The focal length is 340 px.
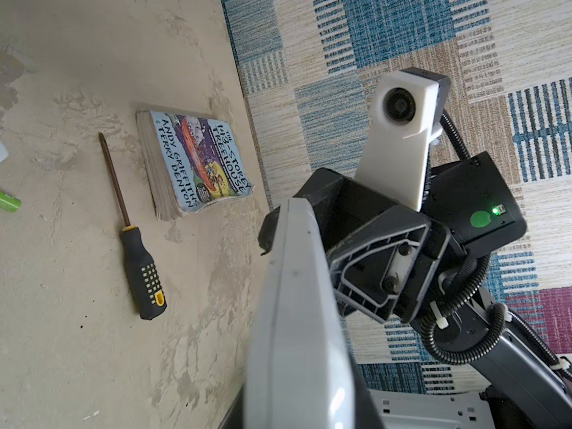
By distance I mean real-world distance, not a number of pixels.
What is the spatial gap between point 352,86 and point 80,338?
1.952ft

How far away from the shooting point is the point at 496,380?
363 millimetres

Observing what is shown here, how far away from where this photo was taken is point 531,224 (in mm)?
634

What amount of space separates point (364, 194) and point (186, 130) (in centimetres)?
33.1

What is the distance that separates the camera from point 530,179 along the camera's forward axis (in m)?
0.61

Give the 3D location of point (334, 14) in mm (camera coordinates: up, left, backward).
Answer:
(388, -100, -663)

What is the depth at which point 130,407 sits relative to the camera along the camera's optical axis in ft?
1.22

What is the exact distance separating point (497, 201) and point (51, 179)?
37.8 cm

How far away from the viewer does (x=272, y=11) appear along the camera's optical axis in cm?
70.3

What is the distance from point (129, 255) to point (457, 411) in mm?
434

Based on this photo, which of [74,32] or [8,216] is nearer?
[8,216]

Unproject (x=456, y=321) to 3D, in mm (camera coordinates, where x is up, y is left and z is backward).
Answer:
(-87, -151, -305)

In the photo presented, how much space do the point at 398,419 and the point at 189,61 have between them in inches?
22.40

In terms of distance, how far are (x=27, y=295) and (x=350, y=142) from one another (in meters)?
0.58

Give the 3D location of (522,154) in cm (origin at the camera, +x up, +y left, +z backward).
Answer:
(10.6, -44.3, -60.8)

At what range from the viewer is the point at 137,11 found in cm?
44.7

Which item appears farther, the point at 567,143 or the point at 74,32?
the point at 567,143

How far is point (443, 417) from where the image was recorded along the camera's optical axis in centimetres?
44.5

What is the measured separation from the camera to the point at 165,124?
436 mm

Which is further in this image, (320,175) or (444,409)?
(444,409)

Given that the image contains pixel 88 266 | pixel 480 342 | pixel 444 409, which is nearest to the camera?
pixel 480 342

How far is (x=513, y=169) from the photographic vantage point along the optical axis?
0.62 m

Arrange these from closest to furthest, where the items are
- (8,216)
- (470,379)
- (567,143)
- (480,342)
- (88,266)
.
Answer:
(8,216) < (480,342) < (88,266) < (567,143) < (470,379)
